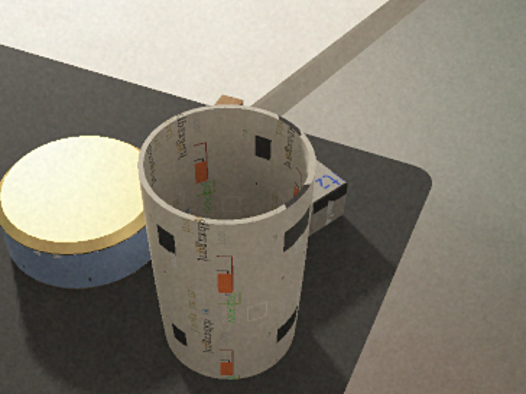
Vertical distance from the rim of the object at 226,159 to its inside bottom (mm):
103 mm
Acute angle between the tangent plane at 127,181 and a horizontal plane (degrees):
0°
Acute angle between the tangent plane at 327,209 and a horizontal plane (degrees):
90°
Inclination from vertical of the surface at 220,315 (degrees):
1°
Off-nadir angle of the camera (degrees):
45°
